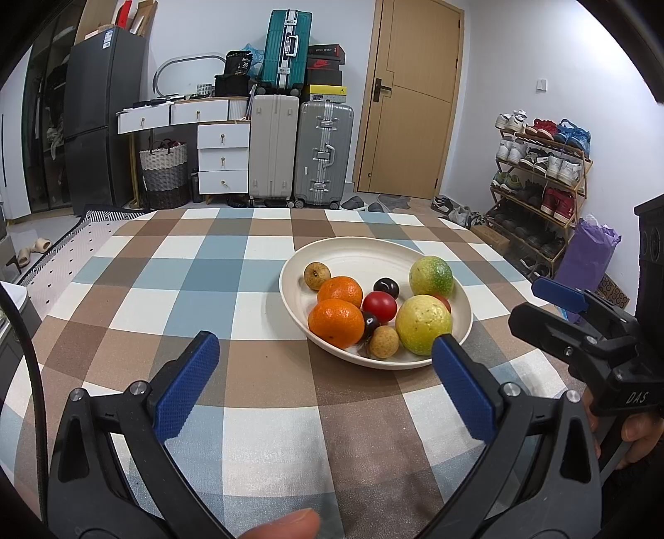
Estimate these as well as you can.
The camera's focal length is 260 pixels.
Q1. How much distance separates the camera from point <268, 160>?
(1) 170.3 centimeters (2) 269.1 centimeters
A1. (1)

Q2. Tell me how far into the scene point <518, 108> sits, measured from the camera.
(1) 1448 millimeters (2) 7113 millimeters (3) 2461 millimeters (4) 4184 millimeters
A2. (1)

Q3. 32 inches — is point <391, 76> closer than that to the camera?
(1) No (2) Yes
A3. (1)

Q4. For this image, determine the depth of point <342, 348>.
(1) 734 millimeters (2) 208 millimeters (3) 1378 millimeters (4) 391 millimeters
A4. (2)

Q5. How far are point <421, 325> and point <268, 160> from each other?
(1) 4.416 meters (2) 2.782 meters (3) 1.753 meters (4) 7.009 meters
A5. (3)

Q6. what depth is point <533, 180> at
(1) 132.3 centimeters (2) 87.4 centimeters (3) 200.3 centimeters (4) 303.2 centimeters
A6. (1)

